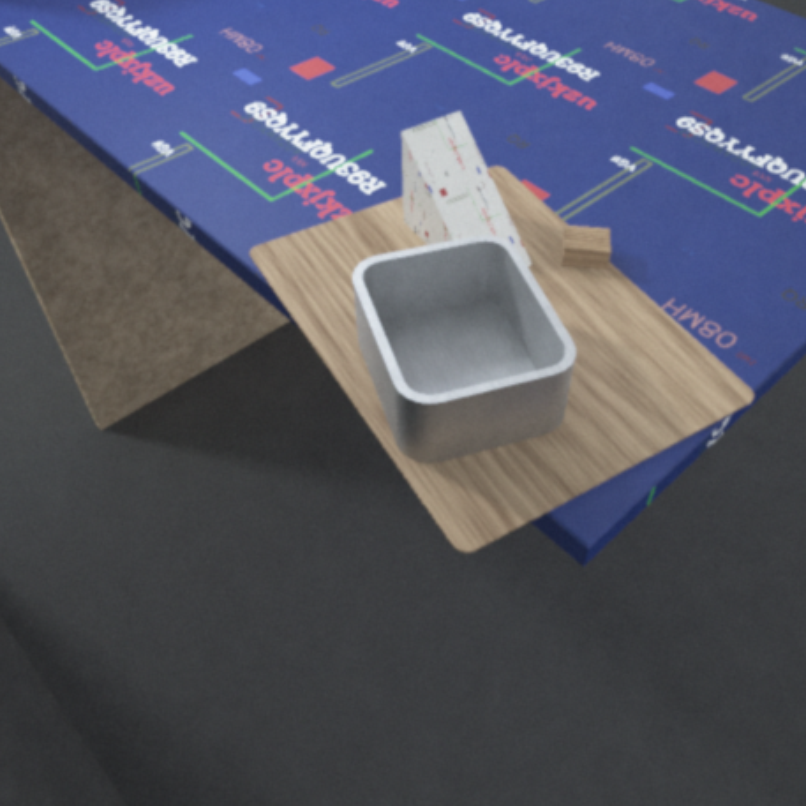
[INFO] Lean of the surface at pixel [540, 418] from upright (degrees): 0°
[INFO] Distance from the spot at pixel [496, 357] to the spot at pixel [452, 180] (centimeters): 17 centimeters
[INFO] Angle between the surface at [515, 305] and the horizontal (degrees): 90°
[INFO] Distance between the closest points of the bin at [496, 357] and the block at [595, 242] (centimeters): 7 centimeters
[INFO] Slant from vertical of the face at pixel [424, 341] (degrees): 90°
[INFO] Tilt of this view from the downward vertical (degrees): 41°
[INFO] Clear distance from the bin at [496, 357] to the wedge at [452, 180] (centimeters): 1 centimeter
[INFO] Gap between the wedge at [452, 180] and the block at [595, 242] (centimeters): 3 centimeters
